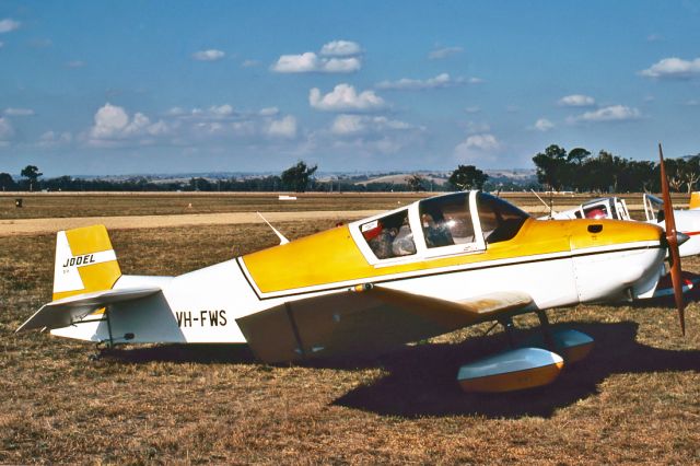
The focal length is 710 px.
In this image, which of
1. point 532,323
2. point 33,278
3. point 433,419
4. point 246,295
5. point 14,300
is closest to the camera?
point 433,419

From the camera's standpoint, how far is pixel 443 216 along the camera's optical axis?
296 inches

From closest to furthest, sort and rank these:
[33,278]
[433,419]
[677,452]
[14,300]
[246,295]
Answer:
[677,452], [433,419], [246,295], [14,300], [33,278]

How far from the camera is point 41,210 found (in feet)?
172

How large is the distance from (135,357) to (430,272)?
415 centimetres

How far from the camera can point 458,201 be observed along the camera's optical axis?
7.54 metres

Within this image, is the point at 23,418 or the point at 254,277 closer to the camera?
the point at 23,418

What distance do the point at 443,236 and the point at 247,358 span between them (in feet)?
10.4

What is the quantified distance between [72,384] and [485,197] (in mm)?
5037

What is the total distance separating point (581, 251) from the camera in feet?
23.5

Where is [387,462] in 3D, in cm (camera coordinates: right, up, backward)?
(29, -178, -549)

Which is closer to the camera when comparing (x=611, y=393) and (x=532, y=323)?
(x=611, y=393)

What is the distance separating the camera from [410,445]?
19.2 feet

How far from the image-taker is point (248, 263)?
27.1 ft

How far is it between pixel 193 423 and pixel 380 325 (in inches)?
76.8

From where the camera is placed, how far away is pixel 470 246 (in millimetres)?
7387

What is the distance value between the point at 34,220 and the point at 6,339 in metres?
32.5

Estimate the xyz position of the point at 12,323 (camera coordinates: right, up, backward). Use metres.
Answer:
(-5.44, -1.46, -11.40)

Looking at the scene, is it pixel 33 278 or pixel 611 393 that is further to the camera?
pixel 33 278

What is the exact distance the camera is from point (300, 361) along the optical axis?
8.76 metres

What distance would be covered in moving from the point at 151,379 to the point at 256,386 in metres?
1.30

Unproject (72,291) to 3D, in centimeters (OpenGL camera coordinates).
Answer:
(-348, -73, -886)

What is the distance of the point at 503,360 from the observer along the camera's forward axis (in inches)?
275
